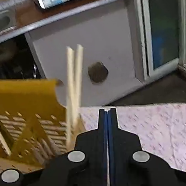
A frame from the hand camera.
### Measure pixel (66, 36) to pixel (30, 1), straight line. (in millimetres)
about 439 mm

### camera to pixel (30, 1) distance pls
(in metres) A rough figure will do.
about 1.20 m

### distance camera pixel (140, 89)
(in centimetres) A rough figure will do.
about 146 cm

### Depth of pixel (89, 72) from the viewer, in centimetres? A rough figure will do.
about 121 cm

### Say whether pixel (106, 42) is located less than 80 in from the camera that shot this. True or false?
true

